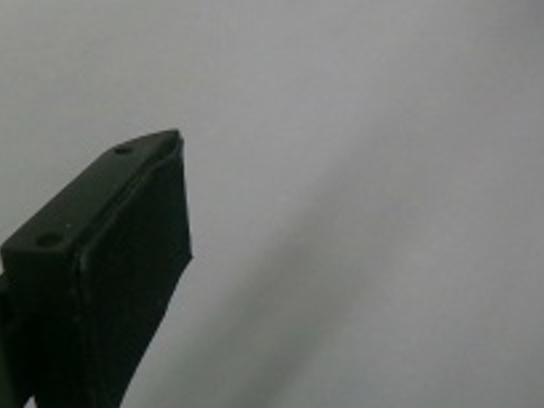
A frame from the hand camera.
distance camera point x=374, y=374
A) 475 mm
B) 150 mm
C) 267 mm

B

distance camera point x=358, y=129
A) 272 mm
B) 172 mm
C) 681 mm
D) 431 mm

B

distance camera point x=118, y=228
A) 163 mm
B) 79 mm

B

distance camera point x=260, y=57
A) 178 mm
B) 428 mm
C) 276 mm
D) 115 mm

A

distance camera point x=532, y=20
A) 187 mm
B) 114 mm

A

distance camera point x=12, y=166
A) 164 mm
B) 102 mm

A

